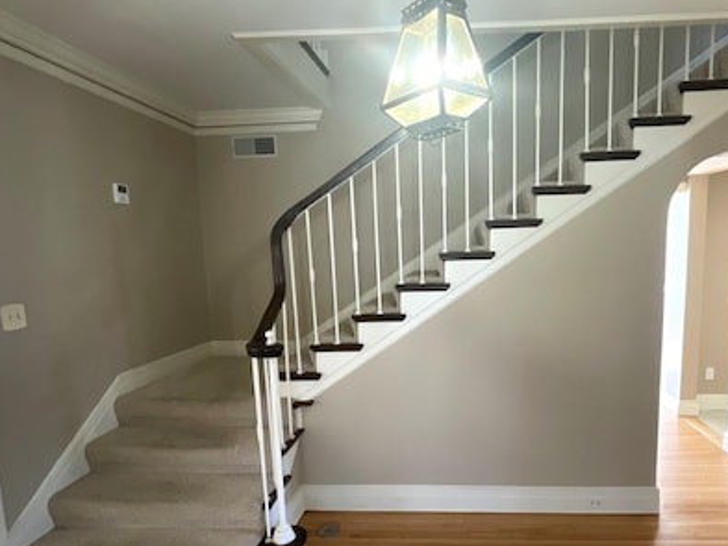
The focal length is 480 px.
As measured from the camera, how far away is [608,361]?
8.54 feet

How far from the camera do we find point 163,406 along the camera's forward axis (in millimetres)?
3131

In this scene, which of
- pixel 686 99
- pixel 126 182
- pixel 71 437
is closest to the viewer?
pixel 686 99

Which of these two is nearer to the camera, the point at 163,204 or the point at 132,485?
the point at 132,485

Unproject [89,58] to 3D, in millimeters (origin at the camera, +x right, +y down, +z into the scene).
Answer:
(-1470, -1169, 3076)

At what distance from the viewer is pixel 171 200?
392cm

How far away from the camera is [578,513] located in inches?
104

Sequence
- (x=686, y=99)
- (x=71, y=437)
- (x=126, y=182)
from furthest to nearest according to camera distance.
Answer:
(x=126, y=182) > (x=71, y=437) > (x=686, y=99)

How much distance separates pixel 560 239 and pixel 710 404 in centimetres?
317

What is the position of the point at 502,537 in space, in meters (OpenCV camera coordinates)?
(0.80, 1.53, 2.51)

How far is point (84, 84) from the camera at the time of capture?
315 cm

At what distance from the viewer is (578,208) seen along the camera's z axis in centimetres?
261

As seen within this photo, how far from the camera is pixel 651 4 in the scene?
2179 millimetres

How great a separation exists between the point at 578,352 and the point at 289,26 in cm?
233

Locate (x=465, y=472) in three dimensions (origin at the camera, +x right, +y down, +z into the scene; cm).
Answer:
(65, 127, 283)

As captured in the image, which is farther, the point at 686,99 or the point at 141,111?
the point at 141,111

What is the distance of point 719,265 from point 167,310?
16.0ft

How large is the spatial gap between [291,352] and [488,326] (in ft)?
5.37

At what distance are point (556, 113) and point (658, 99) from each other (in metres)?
0.86

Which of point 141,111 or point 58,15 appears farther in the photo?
point 141,111

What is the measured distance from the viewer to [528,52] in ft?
11.8

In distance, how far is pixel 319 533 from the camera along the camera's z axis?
9.01ft

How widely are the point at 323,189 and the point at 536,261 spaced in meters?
1.33
